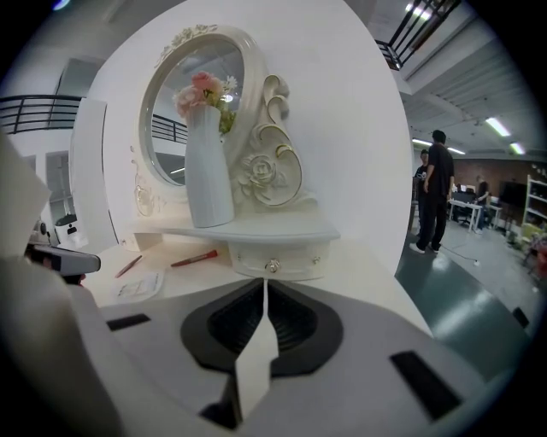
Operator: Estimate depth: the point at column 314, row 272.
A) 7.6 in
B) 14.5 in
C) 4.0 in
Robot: A
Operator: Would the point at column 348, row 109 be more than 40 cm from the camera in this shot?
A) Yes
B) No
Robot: B
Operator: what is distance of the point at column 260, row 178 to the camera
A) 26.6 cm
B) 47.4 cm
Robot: A
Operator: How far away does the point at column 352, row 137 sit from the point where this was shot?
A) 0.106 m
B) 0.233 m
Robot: B
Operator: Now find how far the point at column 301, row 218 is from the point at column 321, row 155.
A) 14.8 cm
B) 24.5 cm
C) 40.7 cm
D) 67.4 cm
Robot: A
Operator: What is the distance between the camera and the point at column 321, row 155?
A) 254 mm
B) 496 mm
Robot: A
